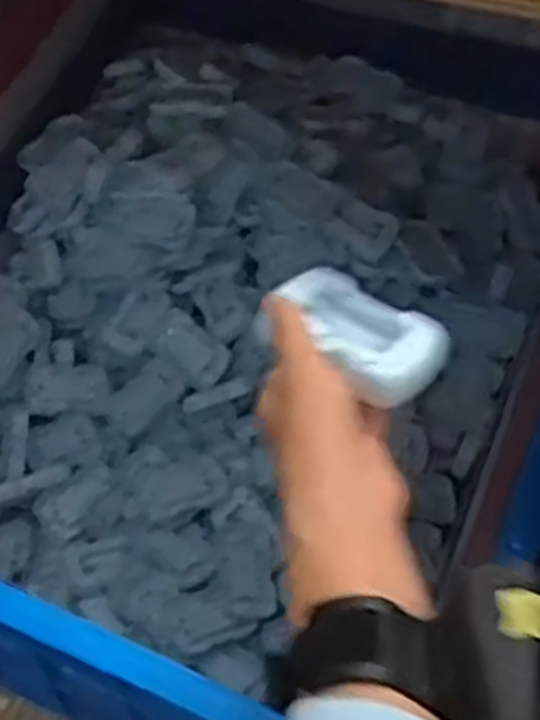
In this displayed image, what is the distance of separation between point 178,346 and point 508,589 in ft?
2.323

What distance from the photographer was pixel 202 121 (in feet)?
3.375

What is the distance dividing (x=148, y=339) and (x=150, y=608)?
292 millimetres

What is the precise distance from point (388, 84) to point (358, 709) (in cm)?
92.1

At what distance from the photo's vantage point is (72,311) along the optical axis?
1.077 meters

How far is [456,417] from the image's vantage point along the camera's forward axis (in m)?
1.070

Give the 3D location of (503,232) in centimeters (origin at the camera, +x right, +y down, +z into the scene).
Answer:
(24.6, -13.6, 111.4)

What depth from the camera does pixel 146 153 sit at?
3.333 feet

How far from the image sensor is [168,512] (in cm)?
94.9

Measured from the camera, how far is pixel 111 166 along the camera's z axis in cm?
100.2

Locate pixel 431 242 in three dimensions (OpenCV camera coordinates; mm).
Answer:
(162, -120, 1058)

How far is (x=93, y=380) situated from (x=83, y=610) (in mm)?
245

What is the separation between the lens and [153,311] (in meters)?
1.055

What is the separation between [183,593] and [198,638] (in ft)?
0.136

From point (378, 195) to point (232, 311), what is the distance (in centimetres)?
19.1

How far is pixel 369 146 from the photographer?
1.080 metres

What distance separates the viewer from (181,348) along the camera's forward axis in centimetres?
104.1

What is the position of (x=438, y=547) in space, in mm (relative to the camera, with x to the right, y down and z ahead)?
(166, 189, 1034)
